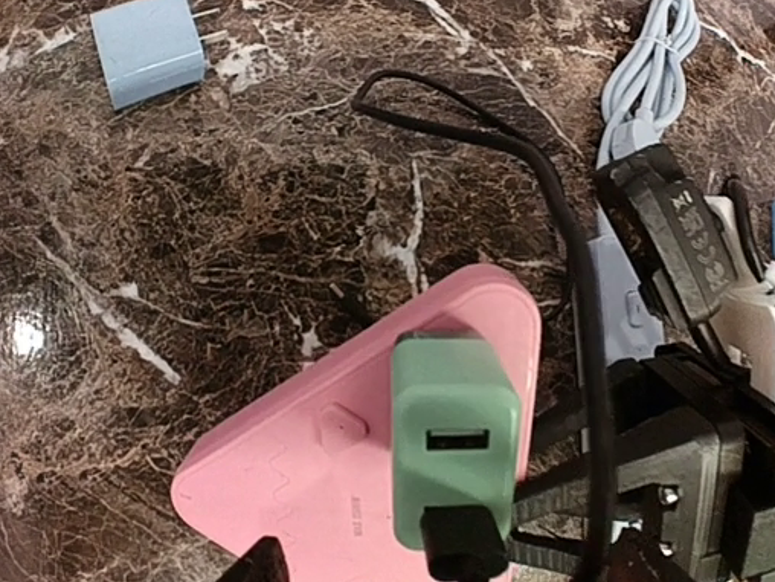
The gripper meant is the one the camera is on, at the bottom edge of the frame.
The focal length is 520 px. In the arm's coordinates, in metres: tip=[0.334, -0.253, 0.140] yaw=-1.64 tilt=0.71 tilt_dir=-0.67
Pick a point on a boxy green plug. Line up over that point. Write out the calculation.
Boxy green plug: pixel (456, 400)
Spot straight below the gripper: (435, 550)
Gap right in the picture ≈ 0.005 m
Gap up in the picture ≈ 0.032 m
Picture right, in the arm's axes = (cos(yaw), sin(yaw)) = (cos(-1.64), sin(-1.64)) = (-0.069, -0.998)
Picture up, in the arm's axes = (-sin(yaw), cos(yaw)) = (0.998, -0.069)
Move = gap right · picture right + gap up · picture up = 0.005 · (-0.069, -0.998) + 0.032 · (0.998, -0.069) = (0.032, -0.007) m
New position = tip + move = (0.334, -0.253) + (0.032, -0.007) = (0.366, -0.260) m
Length of the move = √(0.032² + (-0.007)²) = 0.033 m
Lined up before the move (within 0.02 m)? 0.033 ≥ 0.02, so no
